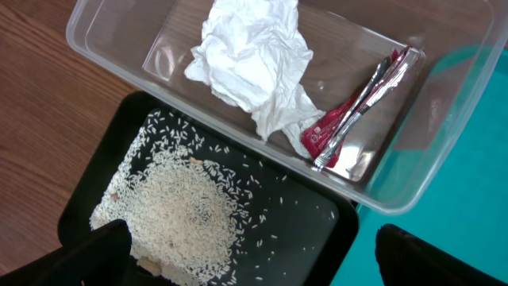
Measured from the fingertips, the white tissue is 214 millimetres away.
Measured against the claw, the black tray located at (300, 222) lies right.
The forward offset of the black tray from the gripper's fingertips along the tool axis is 143 millimetres.
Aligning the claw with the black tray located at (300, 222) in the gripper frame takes 50 millimetres right and 128 millimetres down.
